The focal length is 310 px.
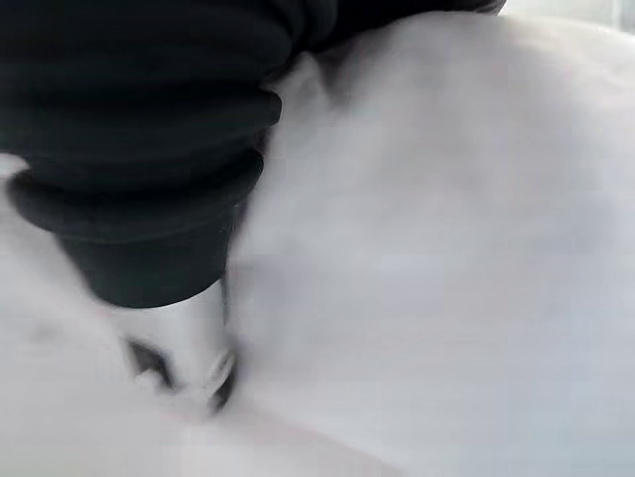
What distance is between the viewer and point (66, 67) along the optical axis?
8.2 cm

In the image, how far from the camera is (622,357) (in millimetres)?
108

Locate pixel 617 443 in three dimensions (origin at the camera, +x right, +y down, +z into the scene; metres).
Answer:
(0.117, 0.071, 0.113)

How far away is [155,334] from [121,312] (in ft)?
0.042

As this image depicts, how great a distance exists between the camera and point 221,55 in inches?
2.71

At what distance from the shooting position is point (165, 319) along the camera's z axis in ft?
0.348

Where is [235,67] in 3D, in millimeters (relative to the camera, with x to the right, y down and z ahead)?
(-16, -43, 72)

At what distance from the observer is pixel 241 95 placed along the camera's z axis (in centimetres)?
7.3

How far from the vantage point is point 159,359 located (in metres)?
0.111

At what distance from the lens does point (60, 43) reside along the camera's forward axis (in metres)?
0.079

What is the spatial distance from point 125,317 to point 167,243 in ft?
0.119

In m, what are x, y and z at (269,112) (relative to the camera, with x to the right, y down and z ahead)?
(-0.008, -0.034, 0.076)

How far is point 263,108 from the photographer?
76 mm

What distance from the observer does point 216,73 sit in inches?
2.73
